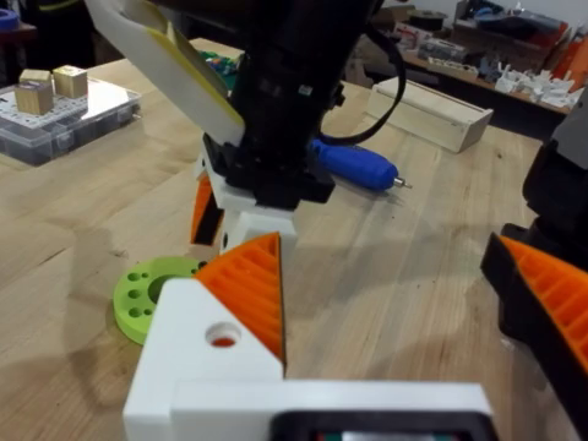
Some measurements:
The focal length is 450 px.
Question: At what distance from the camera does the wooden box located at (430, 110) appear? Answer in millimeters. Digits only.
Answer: 752

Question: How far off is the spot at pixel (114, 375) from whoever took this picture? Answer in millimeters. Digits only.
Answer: 306

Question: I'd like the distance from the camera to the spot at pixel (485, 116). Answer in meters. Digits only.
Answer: 0.782

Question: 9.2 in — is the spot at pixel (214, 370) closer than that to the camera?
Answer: yes

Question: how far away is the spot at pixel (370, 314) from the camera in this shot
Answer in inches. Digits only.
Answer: 15.8

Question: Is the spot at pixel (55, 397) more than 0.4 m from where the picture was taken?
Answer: no

